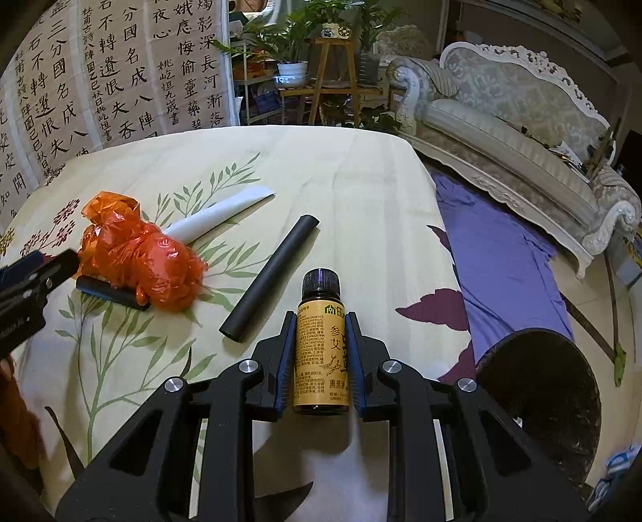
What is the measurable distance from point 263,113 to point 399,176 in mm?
1410

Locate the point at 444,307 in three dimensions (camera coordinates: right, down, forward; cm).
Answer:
(7.3, 2.9, 13.3)

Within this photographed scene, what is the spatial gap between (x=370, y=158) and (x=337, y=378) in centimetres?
22.1

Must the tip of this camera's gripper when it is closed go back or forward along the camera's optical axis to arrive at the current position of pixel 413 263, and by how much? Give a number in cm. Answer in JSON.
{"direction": "forward", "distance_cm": 2.5}

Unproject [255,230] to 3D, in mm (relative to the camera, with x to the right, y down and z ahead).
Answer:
(-47, -20, 171)

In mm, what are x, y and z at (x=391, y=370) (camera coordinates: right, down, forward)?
(23, 37, 75)

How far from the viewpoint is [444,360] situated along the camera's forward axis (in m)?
0.112

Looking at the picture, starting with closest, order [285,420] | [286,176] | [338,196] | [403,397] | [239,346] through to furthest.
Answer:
[403,397]
[285,420]
[239,346]
[338,196]
[286,176]

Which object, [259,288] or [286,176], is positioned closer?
[259,288]

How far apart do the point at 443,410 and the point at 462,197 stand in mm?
1493

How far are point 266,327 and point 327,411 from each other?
2.18 inches

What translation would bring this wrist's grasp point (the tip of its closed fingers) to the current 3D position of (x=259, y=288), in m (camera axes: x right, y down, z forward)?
(-0.035, -0.021, 0.002)

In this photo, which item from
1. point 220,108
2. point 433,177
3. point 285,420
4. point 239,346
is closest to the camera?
point 285,420

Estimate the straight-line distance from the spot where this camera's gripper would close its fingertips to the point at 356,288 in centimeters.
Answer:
3.0

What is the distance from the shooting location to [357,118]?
47.35 inches

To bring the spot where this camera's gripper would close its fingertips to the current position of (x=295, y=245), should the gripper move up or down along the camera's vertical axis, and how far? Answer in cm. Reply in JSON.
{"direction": "up", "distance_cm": 4.5}

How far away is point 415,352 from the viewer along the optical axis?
116mm

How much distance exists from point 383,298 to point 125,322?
0.539ft

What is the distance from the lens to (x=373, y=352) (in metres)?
0.089

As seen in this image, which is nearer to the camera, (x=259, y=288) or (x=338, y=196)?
(x=259, y=288)

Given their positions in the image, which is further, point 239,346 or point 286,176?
point 286,176

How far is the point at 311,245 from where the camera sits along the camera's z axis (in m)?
0.163

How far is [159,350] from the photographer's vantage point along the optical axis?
0.111m

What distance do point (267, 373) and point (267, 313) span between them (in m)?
0.055

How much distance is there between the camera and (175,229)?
0.151m

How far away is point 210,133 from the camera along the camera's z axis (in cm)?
30.1

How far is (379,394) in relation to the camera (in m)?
0.069
